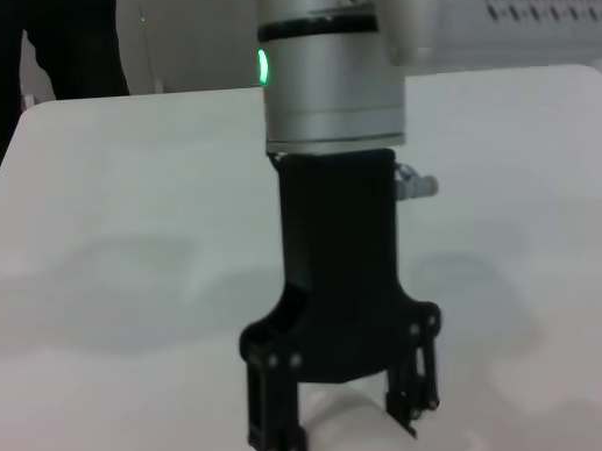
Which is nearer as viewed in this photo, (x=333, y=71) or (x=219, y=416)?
(x=333, y=71)

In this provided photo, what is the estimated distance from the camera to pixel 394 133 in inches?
9.87

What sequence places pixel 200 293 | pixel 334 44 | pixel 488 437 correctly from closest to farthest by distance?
pixel 334 44 → pixel 488 437 → pixel 200 293

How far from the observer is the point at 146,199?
1.870 feet

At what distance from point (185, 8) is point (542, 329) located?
113.2 centimetres

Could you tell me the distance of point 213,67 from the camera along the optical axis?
1.47 m

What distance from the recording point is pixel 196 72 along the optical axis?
1.47 meters

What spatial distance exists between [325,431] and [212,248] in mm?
272

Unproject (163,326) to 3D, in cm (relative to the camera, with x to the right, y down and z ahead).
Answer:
(-8.8, 6.5, 45.3)

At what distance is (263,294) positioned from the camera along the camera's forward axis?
47.8 cm

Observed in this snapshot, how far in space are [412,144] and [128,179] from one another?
0.26m

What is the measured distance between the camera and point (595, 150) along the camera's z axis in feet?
2.09

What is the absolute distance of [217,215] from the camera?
55.3 centimetres

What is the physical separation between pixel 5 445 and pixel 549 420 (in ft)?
0.97

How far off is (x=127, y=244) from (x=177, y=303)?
0.263 feet

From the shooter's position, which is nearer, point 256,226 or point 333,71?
point 333,71

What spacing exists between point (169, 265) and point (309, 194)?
0.28 metres

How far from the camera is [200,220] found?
548 millimetres

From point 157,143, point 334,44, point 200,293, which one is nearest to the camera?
point 334,44

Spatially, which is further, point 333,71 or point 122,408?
point 122,408

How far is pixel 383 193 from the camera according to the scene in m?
0.25

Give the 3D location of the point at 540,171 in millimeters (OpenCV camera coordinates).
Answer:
(205, -46, 610)

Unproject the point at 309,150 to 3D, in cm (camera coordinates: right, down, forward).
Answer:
(0.3, -2.6, 24.4)
